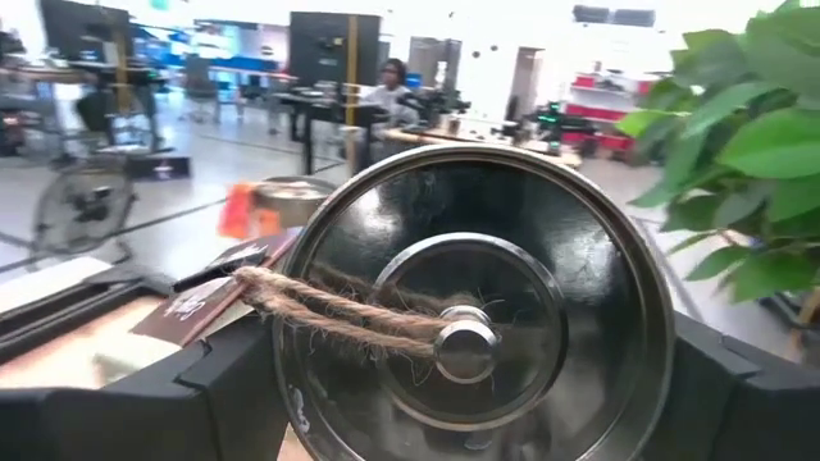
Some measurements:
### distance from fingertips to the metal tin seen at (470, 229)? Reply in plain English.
Straight-line range from the fingertips to the metal tin seen at (470, 229): 0.030m.

